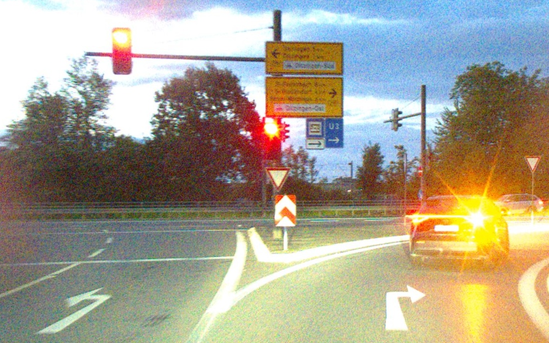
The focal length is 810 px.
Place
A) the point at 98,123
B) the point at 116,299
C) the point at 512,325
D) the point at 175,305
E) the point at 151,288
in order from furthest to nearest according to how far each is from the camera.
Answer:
the point at 98,123 → the point at 151,288 → the point at 116,299 → the point at 175,305 → the point at 512,325

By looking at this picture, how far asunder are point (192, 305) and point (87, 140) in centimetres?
5380

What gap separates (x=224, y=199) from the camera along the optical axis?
64590 millimetres

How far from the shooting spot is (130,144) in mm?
63298

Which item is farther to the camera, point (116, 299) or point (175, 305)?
point (116, 299)

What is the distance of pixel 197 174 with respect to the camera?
2486 inches

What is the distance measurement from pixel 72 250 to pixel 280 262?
29.5 feet

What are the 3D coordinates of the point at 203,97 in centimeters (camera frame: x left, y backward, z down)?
(597, -6910, -593)

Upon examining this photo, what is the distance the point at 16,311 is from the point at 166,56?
1506 cm

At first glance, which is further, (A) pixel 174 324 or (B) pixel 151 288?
(B) pixel 151 288

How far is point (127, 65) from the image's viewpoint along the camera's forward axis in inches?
1009

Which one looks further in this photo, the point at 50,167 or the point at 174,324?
the point at 50,167

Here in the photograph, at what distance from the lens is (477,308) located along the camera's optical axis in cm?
1170

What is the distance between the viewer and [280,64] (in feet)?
85.2

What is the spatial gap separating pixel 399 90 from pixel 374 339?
57.6 feet

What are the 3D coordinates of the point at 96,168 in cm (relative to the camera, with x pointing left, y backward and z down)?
(1373, -6354, -20)

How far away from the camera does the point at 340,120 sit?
25.9 m

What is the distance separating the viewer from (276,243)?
23.0m

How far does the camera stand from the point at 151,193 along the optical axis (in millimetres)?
63454

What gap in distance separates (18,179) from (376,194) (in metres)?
30.9

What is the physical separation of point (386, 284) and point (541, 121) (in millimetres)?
59447

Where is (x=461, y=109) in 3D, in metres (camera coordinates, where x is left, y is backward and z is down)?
(-17.65, -75.83, -5.60)

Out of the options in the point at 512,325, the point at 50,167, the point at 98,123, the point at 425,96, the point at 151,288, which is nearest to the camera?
the point at 512,325
